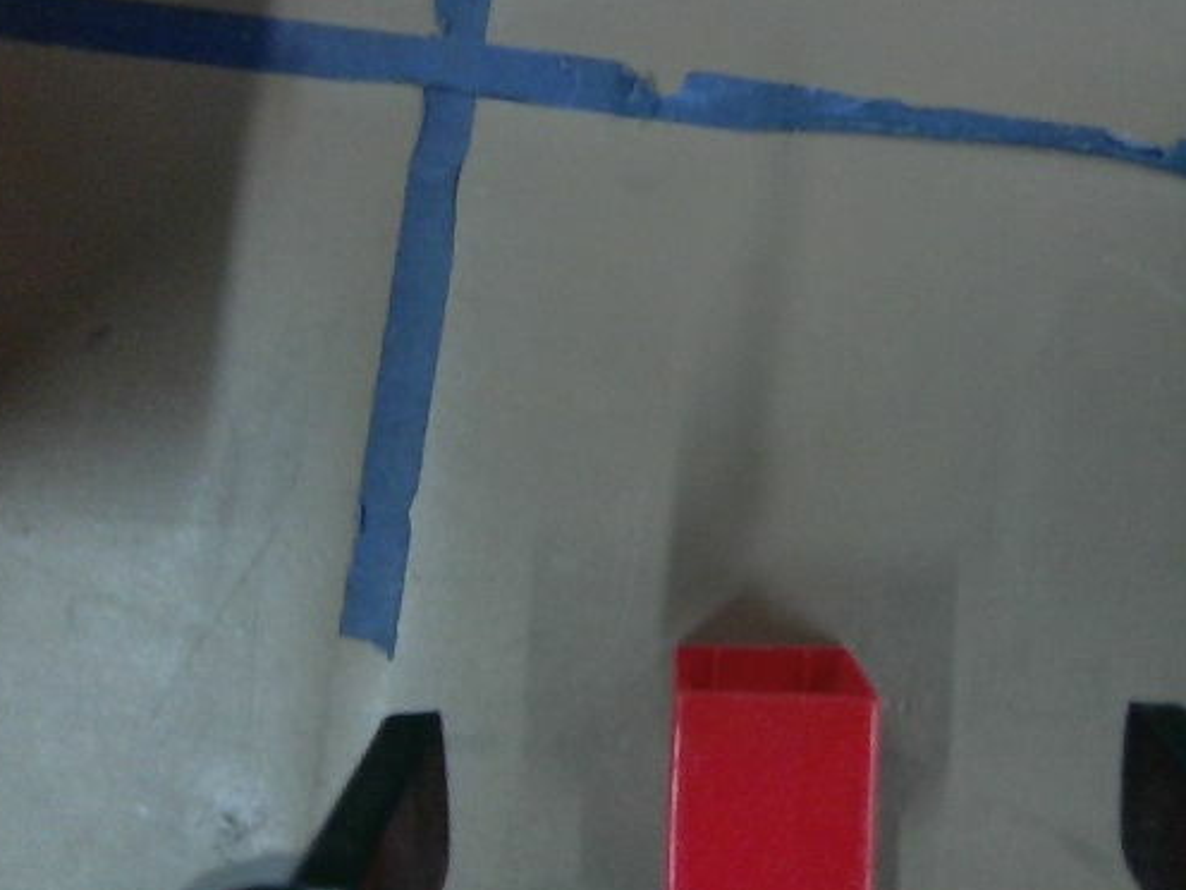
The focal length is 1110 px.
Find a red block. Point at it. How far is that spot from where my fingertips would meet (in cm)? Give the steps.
Where the fingertips would meet: pixel (777, 733), depth ≈ 16.0 cm
Red block: pixel (773, 773), depth ≈ 16.6 cm
Forward = object depth − fingertip depth = 16.6 − 16.0 = 0.6 cm
Right of the fingertips ≈ 0.0 cm
Down from the fingertips ≈ 0.8 cm
Straight-line distance = √(forward² + right² + down²) = √(0.6² + 0.0² + 0.8²) = 1.0 cm
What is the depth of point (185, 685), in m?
0.197
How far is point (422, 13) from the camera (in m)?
0.202
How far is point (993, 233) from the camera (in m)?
0.202
